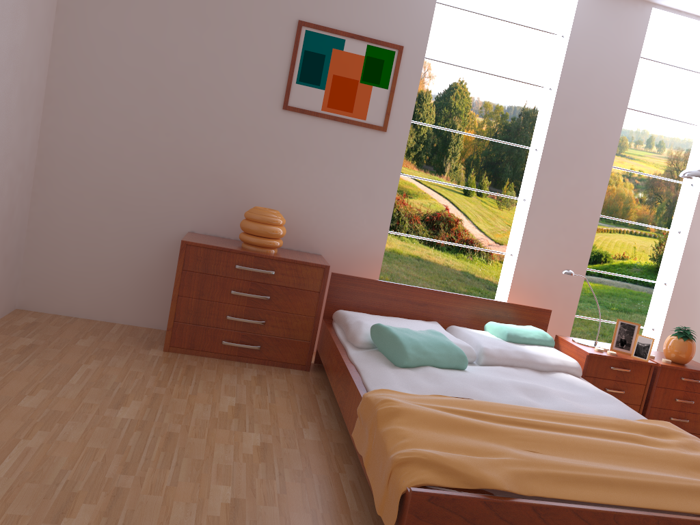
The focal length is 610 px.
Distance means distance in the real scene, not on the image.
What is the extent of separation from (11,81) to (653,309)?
427 cm

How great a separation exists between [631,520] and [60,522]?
1.65 meters

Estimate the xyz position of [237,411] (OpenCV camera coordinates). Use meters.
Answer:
(-0.50, 0.66, 2.70)

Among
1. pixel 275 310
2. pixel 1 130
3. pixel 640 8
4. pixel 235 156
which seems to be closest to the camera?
pixel 1 130

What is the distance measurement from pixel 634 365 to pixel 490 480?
2116 mm

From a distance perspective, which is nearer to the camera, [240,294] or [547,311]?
[240,294]

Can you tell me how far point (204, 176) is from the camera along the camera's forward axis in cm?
358

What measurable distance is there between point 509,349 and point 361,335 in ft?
2.76

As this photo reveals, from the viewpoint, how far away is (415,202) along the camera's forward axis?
19.6 ft

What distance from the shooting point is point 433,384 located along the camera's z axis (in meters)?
2.63

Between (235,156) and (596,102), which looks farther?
(596,102)

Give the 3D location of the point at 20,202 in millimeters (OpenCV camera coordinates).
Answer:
(-1790, -329, 3297)

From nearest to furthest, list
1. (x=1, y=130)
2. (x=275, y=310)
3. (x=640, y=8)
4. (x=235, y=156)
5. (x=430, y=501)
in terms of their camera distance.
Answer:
(x=430, y=501)
(x=1, y=130)
(x=275, y=310)
(x=235, y=156)
(x=640, y=8)

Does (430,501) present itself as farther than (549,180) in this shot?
No

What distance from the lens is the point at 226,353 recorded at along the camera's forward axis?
3.36 metres

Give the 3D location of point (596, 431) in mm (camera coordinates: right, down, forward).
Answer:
(945, 649, 2325)

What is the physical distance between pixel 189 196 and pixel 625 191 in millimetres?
4360

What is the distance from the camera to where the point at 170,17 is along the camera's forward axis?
342 centimetres

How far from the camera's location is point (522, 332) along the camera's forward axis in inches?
136

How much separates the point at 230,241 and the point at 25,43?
1429 millimetres

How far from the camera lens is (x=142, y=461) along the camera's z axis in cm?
211

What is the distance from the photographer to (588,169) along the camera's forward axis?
157 inches

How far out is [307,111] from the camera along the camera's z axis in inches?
142
